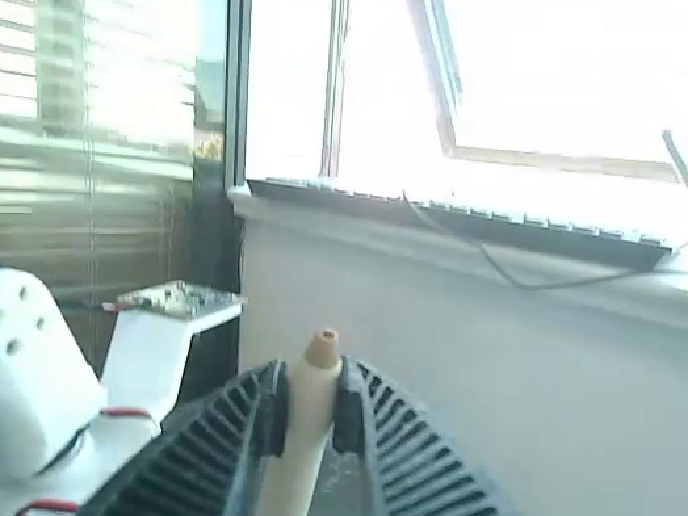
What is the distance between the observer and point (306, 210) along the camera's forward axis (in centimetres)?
63.9

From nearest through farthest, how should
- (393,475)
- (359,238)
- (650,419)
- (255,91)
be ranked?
1. (393,475)
2. (650,419)
3. (359,238)
4. (255,91)

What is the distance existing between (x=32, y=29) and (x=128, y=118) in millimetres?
122

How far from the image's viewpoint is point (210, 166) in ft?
2.422

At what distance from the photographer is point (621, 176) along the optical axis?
716mm

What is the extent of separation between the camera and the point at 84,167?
638mm

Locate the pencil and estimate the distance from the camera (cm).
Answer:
[303,432], 12.7 cm

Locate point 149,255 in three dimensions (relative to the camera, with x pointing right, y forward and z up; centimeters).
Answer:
(-23.0, 70.0, 0.3)

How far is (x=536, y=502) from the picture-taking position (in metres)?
0.516

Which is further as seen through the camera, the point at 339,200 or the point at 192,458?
the point at 339,200

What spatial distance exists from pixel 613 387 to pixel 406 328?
199 millimetres

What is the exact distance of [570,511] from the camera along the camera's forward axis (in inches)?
19.54

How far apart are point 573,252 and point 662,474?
0.180 metres

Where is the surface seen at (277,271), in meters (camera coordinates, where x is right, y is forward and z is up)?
(-0.080, 0.717, -0.016)

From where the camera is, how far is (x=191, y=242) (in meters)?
0.735

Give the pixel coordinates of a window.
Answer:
(540, 51)

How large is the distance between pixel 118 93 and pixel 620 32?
578 millimetres

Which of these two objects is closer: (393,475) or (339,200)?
(393,475)

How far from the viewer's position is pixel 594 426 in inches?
18.65
